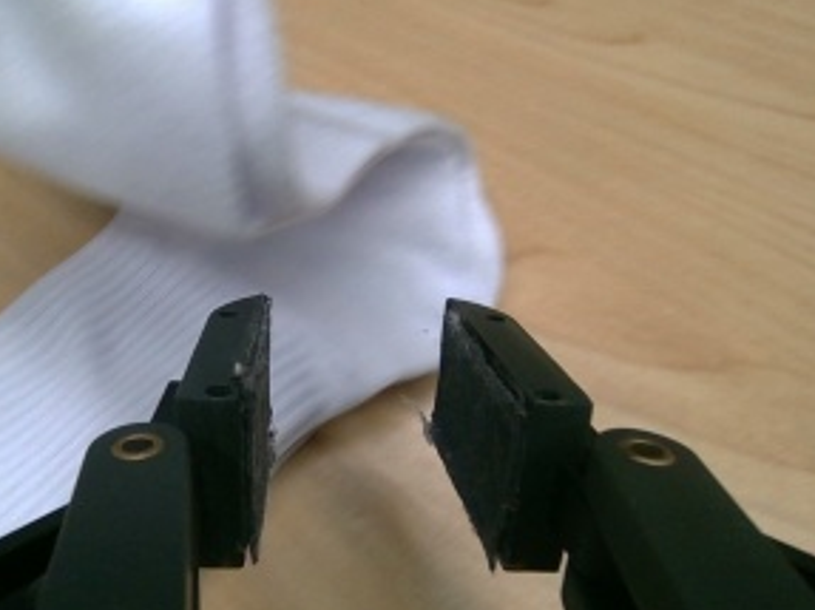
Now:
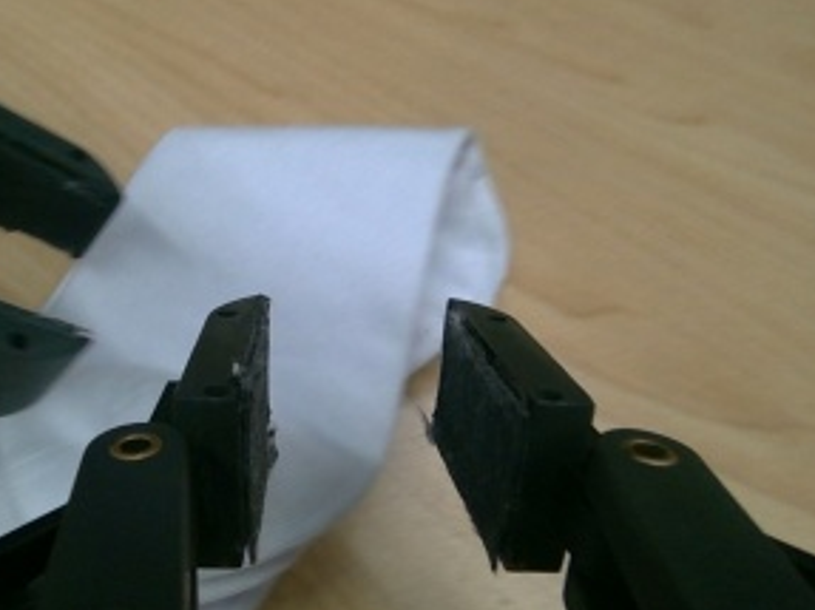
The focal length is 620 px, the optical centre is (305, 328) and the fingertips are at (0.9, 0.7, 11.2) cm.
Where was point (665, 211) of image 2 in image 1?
[598, 139]
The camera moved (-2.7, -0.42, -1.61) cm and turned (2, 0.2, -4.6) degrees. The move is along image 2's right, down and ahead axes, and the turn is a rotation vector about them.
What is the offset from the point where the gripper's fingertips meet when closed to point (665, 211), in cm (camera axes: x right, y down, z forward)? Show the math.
In image 1: (598, 139)
Lens distortion: small
Without the rotation = (598, 139) rotated by (-2, -0.2, 4.6) degrees = (606, 186)
Parallax in x = 606 - 665 = -59 px
Pixels from centre = 606 - 305 = 301 px
Depth = (focal length · move right - pixels from centre · move ahead) / parallax = (620 · (-2.7) - 301 · (-1.61)) / (-59) = (-1674 - (-484.61)) / (-59) = -1189.39 / (-59) = 20.2 cm
Right of the camera = (x - centre x) · depth / focal length = (665 - 305) · 20.2 / 620 = 11.7 cm
Down from the camera = (y - centre y) · depth / focal length = (211 - 328) · 20.2 / 620 = -3.8 cm
Offset = (right, down, depth) - fingertips = (11.7, -3.8, 20.2) - (0.9, 0.7, 11.2) = (10.8, -4.5, 9.0) cm
Is that point where the fingertips would close? no
